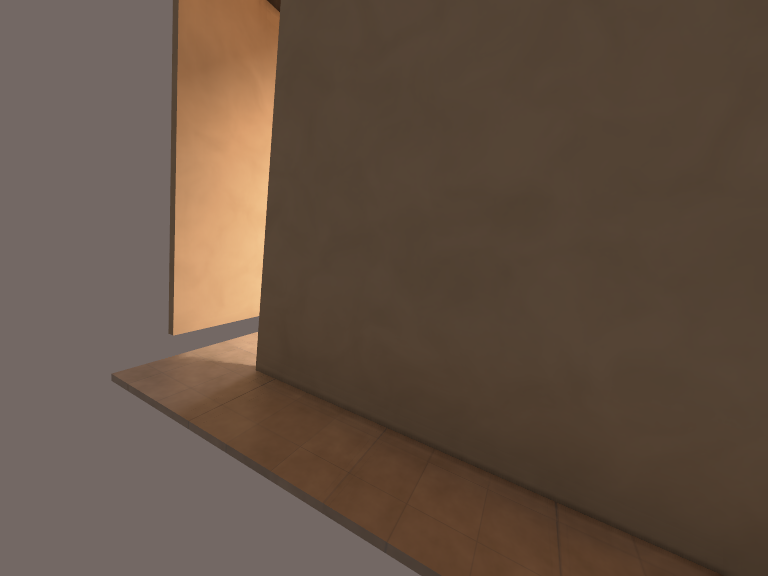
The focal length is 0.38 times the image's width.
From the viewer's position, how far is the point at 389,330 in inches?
69.56

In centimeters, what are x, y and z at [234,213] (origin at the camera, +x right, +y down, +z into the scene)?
(-144.2, -71.8, 297.3)

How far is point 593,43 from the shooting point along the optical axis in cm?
123.0

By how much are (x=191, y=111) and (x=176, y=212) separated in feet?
2.65

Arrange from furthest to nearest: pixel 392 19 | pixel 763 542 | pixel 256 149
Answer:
pixel 256 149
pixel 392 19
pixel 763 542

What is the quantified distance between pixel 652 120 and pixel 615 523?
5.561 ft

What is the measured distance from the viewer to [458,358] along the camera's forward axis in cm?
160.5

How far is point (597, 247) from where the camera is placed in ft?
4.24

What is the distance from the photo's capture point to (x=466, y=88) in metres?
1.45

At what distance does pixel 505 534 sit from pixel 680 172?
5.161 feet

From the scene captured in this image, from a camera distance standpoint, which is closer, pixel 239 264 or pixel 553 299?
pixel 553 299

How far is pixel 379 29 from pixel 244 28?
72.98 inches

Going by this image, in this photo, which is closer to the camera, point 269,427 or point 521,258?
point 521,258

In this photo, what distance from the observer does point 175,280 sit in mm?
2606

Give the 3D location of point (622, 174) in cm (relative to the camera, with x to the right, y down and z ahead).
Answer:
(95.3, -45.4, 123.2)

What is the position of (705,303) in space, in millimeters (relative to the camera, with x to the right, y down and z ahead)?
(1213, 58, 1163)

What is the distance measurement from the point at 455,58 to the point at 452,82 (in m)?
0.10

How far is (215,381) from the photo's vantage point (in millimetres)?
2073

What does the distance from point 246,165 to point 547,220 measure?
276.1cm

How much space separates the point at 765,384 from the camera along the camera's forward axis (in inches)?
43.87

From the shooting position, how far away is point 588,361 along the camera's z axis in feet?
4.43

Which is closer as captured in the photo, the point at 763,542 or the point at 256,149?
the point at 763,542

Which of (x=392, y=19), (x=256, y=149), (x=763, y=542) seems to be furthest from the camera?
(x=256, y=149)
